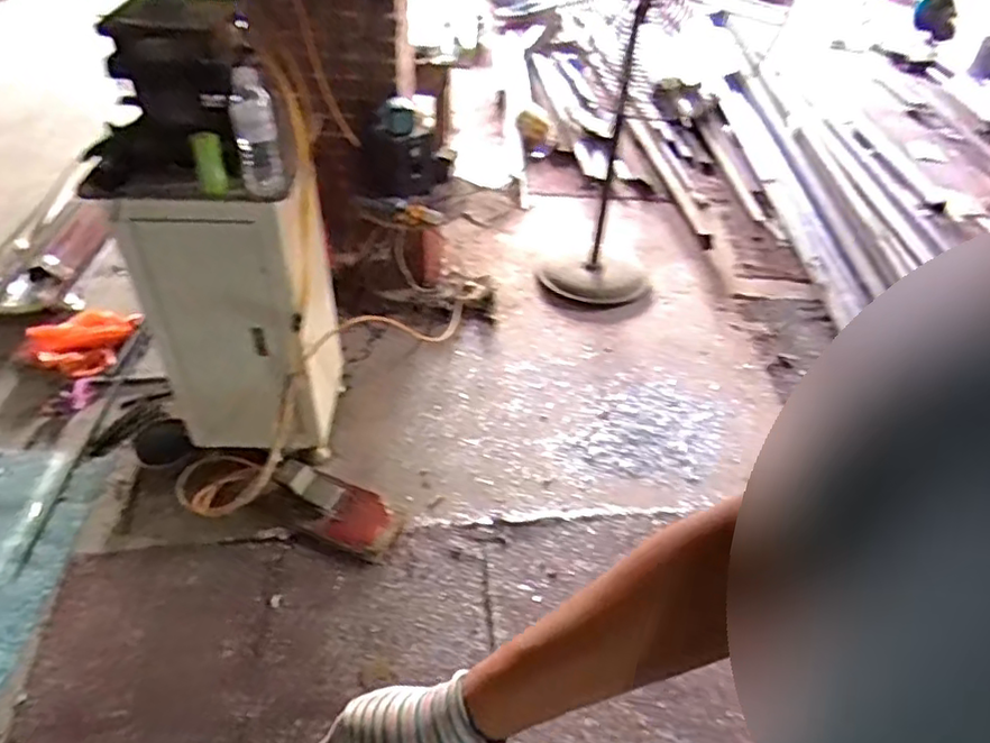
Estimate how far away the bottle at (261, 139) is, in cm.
132.0
